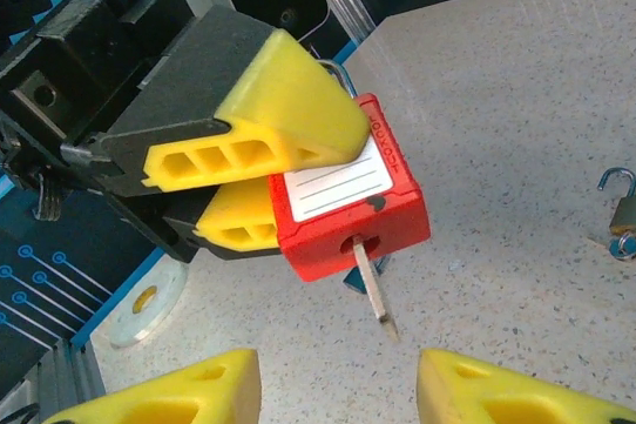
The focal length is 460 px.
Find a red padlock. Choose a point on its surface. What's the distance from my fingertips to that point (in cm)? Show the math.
Where the fingertips would meet: at (338, 372), depth ≈ 9.3 cm
Red padlock: at (346, 203), depth ≈ 11.8 cm
Ahead = object depth - fingertip depth = 11.8 - 9.3 = 2.5 cm
Right of the fingertips ≈ 0.3 cm
Down from the fingertips ≈ -3.4 cm
Total distance = sqrt(ahead^2 + right^2 + down^2) = sqrt(2.5^2 + 0.3^2 + (-3.4)^2) = 4.2 cm
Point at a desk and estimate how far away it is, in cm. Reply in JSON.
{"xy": [541, 91], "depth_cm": 41.4}
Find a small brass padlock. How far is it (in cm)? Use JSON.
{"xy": [635, 210], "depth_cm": 26.7}
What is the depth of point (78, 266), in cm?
68.2
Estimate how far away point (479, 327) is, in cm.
28.6
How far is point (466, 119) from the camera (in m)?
0.452
